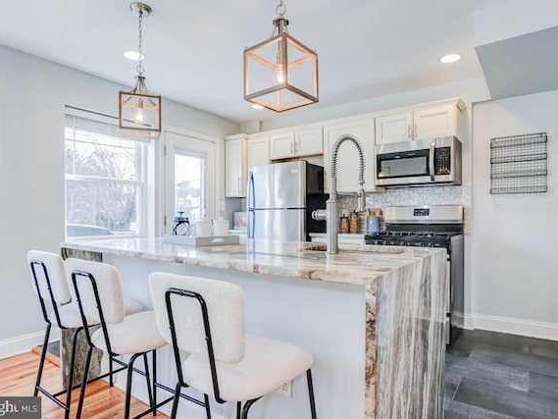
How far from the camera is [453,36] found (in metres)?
2.61

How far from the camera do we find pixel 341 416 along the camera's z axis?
1.32m

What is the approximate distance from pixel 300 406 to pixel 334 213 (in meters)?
0.82

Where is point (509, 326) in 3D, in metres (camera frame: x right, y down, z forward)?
(2.19, 1.11, 3.28)

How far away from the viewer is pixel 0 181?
9.31 ft

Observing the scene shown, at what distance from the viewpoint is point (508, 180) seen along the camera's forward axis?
330 cm

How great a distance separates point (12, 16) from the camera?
2.43m

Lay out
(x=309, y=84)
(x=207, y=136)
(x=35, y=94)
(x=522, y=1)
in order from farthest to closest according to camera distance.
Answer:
(x=207, y=136) > (x=309, y=84) > (x=35, y=94) > (x=522, y=1)

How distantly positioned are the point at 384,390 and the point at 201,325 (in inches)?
23.5

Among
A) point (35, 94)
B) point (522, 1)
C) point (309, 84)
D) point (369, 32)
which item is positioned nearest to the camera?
point (522, 1)

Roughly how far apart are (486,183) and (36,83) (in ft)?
13.8

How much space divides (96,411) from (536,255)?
3675 millimetres

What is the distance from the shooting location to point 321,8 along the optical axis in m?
2.27

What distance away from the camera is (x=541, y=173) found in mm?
3136

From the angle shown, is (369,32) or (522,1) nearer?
(522,1)

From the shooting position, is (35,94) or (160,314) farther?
(35,94)

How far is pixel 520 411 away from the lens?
1.94 m

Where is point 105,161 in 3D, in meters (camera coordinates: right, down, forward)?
(-1.79, -0.50, 3.68)

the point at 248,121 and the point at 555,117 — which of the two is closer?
the point at 555,117

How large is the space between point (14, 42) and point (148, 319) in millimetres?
2575

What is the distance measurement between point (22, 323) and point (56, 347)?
357mm

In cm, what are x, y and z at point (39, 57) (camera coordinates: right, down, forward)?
(-204, -130, 305)

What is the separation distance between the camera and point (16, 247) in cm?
293
